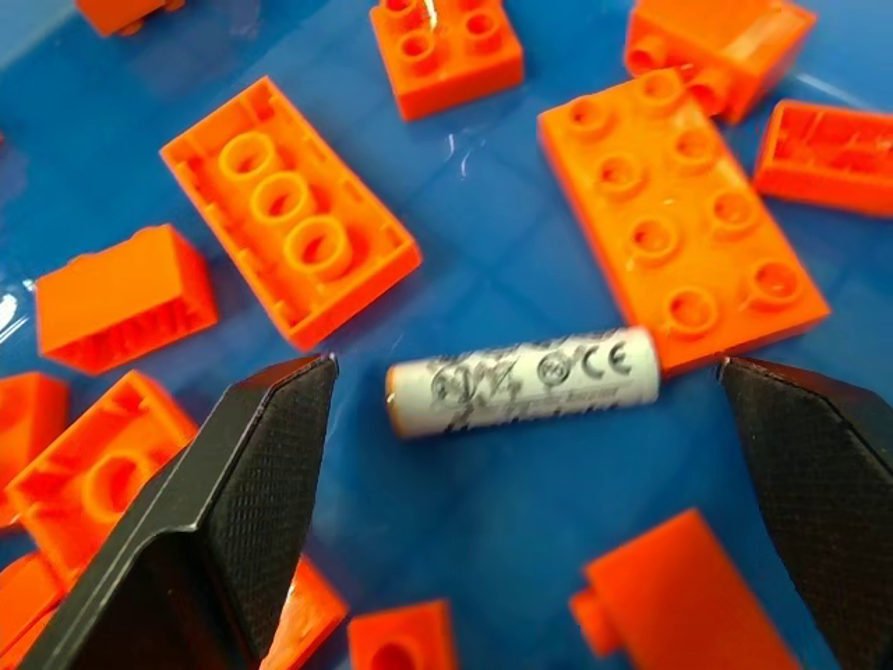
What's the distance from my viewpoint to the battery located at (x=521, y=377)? 0.097 metres
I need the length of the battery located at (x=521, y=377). 0.048 metres
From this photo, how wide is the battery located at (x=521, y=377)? 0.014 metres
